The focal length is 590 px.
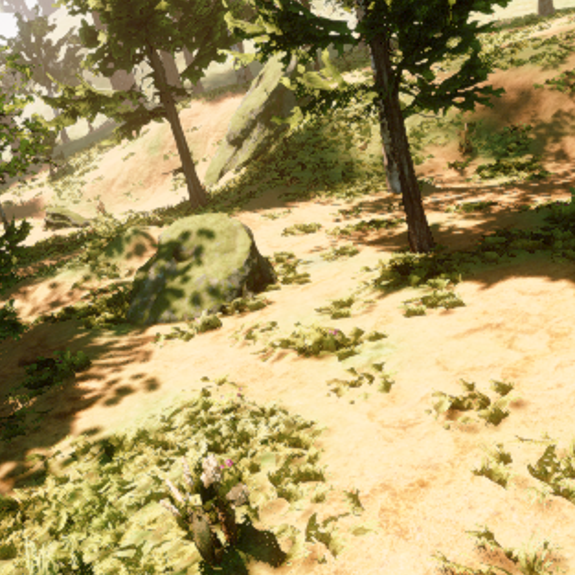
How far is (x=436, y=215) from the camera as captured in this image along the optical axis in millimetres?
12627

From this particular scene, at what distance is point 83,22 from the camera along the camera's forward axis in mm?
20891

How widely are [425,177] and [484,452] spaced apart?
13.1m

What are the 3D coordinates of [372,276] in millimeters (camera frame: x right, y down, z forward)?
(1350, -215, 9832)

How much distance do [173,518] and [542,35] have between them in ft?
69.5

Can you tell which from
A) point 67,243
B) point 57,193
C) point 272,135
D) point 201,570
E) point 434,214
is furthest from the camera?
point 57,193

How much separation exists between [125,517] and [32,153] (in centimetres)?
1725

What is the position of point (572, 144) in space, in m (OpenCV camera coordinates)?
(7.55, -3.90, 16.23)

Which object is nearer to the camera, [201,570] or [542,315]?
[201,570]

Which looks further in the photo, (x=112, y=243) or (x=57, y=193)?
(x=57, y=193)

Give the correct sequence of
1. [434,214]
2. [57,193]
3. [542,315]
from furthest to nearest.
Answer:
[57,193] → [434,214] → [542,315]

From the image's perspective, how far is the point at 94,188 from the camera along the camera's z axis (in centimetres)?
2868

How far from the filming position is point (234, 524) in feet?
13.8

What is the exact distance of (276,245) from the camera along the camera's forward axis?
13347 millimetres

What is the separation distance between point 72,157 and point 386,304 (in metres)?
31.7

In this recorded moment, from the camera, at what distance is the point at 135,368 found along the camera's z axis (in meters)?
8.06

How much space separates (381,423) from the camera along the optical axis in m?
5.44

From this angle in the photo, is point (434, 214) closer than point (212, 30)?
Yes

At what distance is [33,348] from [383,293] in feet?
19.8

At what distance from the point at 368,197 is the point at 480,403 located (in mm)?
11274

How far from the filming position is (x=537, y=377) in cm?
564

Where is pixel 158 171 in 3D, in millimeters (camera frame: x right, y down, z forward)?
(-6338, -5702, 27912)

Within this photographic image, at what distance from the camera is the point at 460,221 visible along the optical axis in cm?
1172
